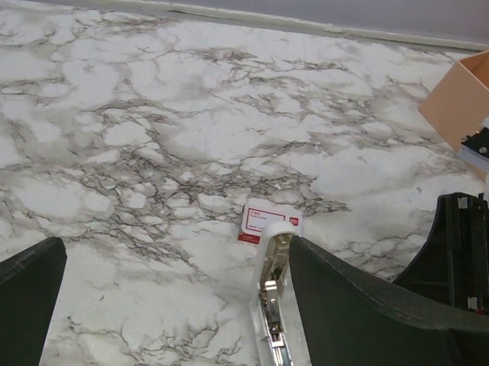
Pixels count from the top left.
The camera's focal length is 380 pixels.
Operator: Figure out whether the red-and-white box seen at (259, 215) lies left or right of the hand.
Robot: right
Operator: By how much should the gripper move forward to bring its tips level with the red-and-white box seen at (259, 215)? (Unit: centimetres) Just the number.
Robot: 17.6
